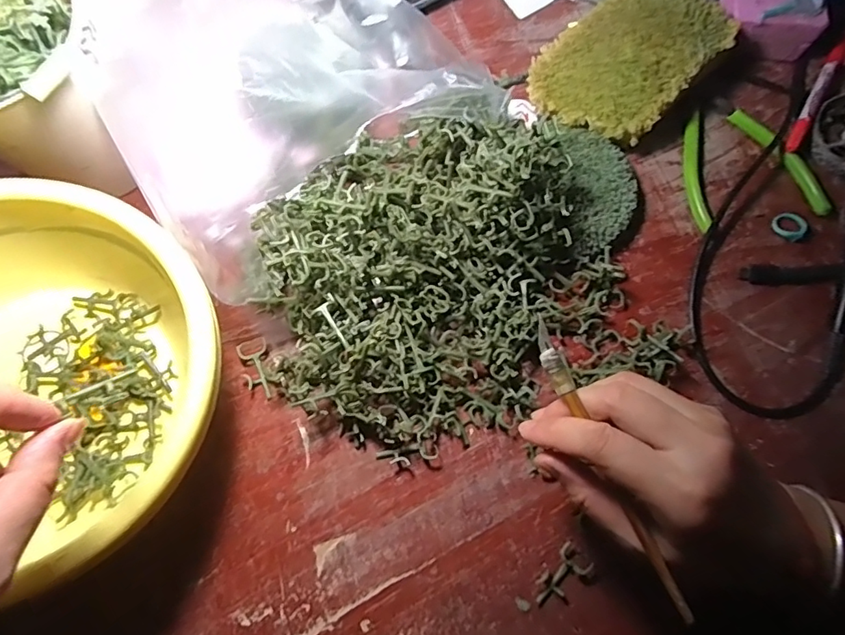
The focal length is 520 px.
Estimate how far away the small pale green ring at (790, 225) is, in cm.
38.7
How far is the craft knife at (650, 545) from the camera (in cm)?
25.9
